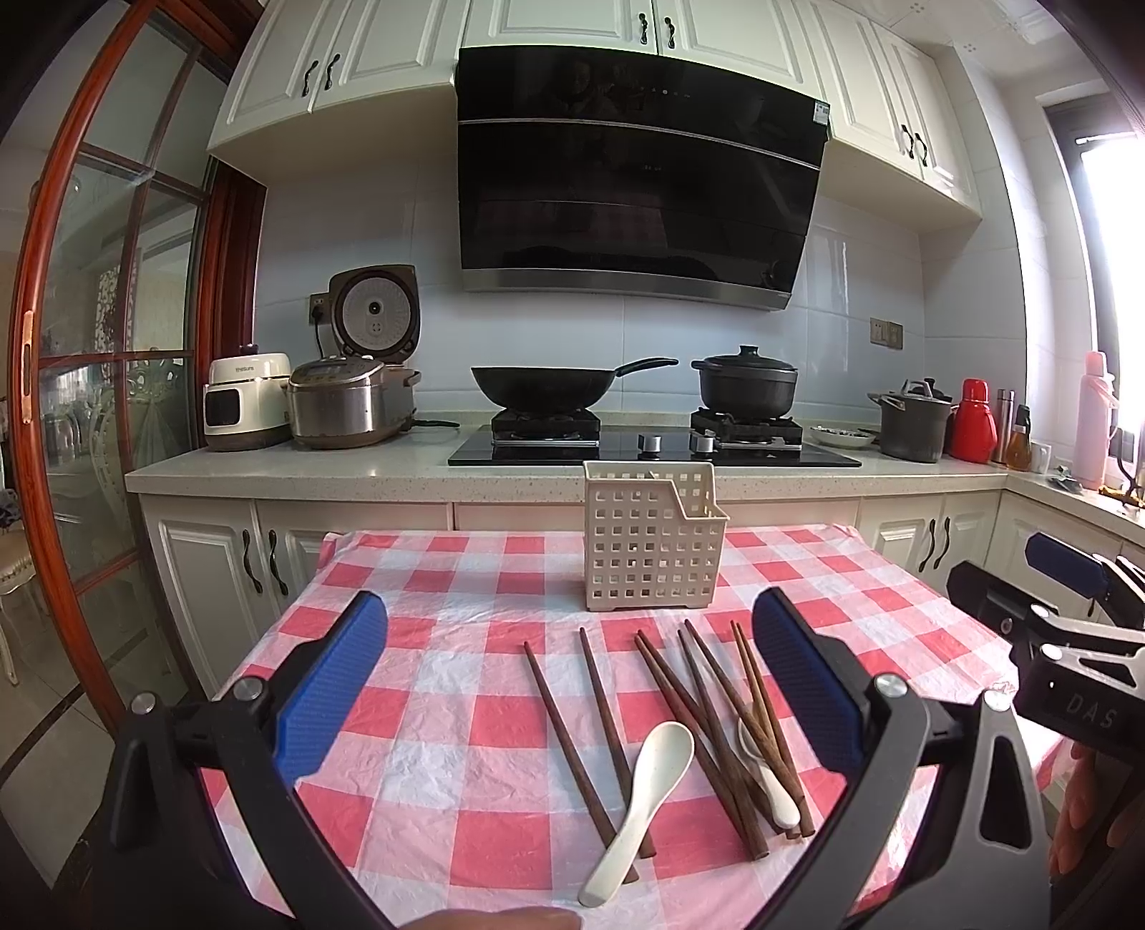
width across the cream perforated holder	14.2 centimetres
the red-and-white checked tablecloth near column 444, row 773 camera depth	23.5 centimetres
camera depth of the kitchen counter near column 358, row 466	69.5 centimetres
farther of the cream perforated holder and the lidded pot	the lidded pot
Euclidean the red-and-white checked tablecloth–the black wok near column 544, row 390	69.4 centimetres
